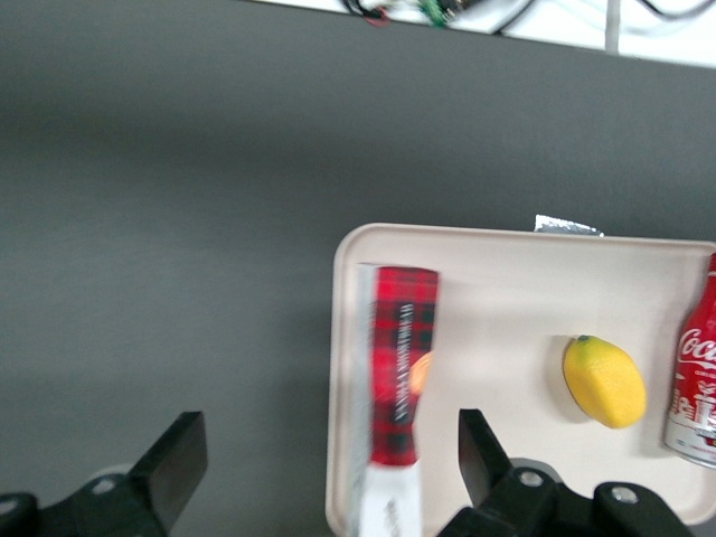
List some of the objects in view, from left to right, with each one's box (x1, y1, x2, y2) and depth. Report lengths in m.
1. white tray: [326, 224, 716, 536]; 0.383 m
2. yellow lemon: [563, 336, 647, 428]; 0.354 m

